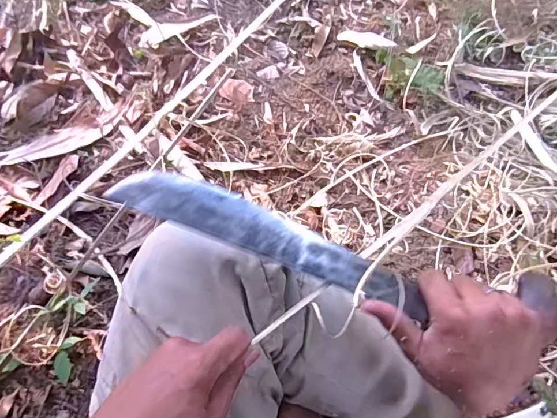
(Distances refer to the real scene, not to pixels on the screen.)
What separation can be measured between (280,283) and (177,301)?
8.7 cm

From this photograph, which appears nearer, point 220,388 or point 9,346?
point 220,388

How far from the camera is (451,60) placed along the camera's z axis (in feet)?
2.281

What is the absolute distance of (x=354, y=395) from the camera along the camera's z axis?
0.386 metres

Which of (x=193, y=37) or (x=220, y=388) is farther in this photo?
(x=193, y=37)

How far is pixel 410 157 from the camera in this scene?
25.83 inches

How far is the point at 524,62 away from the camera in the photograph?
0.679 m

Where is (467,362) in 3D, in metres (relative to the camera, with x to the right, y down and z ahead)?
(0.140, 0.113, 0.308)

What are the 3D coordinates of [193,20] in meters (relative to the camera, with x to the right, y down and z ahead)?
(-0.157, -0.349, 0.794)

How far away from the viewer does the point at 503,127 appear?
0.639 meters

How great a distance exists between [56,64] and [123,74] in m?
0.135

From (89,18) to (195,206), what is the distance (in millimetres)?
688

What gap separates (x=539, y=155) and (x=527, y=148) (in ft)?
0.070

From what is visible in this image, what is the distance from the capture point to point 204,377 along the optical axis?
0.275 metres

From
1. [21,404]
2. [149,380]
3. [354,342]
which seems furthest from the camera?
[21,404]

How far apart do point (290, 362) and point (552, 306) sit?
234mm

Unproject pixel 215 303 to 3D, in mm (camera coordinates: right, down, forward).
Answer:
(-52, 77, 351)

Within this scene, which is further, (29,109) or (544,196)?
(29,109)

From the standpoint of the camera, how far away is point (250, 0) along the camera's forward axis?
817mm

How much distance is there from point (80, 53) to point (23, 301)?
445mm

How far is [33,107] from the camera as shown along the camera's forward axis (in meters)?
0.747

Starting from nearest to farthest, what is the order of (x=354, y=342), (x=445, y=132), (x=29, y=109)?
(x=354, y=342) < (x=445, y=132) < (x=29, y=109)

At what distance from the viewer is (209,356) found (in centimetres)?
28.0
